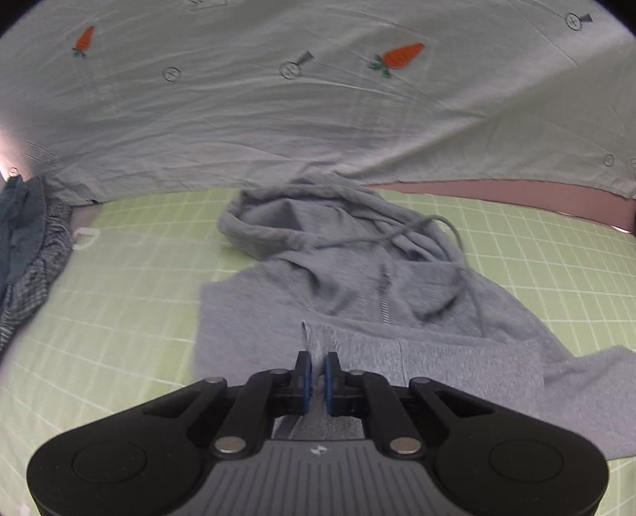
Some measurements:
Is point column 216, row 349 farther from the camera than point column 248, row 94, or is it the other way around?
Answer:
Point column 248, row 94
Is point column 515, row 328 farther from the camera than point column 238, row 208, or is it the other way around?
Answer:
Point column 238, row 208
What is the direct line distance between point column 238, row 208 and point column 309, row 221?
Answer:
90mm
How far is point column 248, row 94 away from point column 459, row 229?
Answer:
347mm
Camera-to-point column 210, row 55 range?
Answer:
296mm
